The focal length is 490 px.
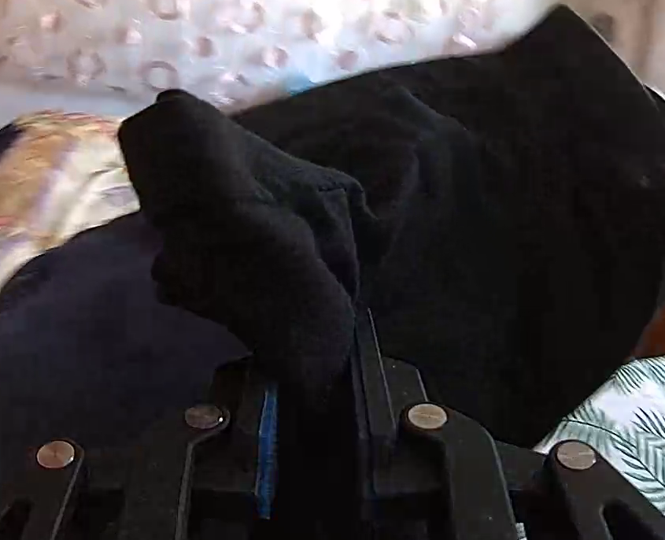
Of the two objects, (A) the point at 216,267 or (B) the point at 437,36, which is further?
(B) the point at 437,36

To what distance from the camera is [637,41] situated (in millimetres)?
1623

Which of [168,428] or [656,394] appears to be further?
[656,394]

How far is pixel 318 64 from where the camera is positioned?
1.823m

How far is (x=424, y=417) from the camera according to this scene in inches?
3.25

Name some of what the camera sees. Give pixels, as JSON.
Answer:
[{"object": "dark blue blanket", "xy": [53, 338]}, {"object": "small black garment", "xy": [486, 181]}]

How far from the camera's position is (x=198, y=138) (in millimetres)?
91

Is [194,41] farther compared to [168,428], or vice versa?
[194,41]

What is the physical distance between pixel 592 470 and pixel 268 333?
0.066 metres

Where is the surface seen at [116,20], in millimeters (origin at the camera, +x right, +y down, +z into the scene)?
(-831, -929, 1548)

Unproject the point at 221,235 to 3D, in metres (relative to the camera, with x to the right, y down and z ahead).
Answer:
(-0.021, -0.006, 0.092)

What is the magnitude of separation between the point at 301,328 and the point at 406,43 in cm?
198.4

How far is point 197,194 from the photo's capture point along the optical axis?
92 millimetres

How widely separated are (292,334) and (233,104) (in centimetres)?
191.7

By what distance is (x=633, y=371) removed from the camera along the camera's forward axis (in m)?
0.416

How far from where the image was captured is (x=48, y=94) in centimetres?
165.2

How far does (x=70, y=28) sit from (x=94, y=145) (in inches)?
36.11

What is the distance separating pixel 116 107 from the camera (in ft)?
5.741
